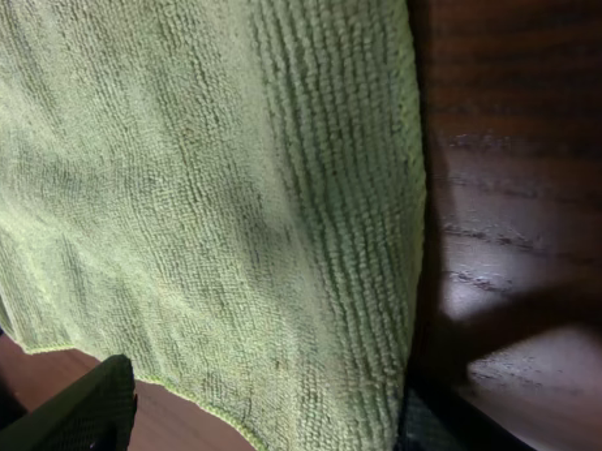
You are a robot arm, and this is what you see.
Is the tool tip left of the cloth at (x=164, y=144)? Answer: no
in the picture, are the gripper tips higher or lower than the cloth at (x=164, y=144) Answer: The gripper tips are lower in the picture.
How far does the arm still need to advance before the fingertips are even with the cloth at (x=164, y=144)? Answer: 39 mm along the approach axis.
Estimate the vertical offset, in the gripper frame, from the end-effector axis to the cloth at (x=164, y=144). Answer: Shift 46 mm up.
